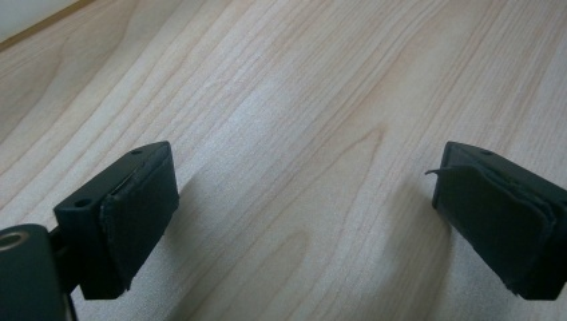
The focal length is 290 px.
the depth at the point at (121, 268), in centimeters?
~6.0 centimeters.

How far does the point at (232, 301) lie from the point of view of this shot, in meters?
~0.086 meters.

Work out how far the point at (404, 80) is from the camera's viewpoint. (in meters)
~0.118 meters.

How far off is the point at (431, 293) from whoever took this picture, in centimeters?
~8.7 centimeters.

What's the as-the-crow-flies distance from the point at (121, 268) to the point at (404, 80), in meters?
~0.116 meters.

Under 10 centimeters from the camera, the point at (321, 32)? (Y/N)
N.

